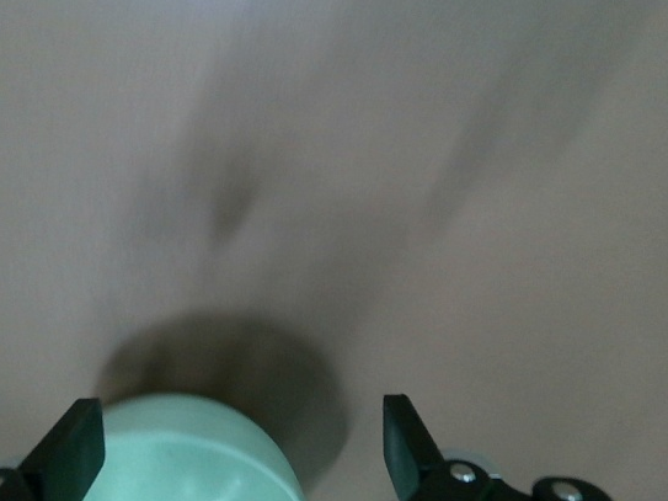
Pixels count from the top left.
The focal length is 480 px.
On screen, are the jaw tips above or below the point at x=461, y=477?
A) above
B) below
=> A) above
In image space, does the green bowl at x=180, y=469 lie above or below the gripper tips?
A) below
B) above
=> A) below
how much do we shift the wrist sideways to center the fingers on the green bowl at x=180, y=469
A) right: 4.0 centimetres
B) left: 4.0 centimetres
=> B) left: 4.0 centimetres
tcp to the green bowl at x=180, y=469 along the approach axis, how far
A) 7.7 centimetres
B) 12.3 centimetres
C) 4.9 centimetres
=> A) 7.7 centimetres
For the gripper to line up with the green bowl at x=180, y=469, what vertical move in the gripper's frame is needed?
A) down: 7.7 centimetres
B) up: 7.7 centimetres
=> A) down: 7.7 centimetres
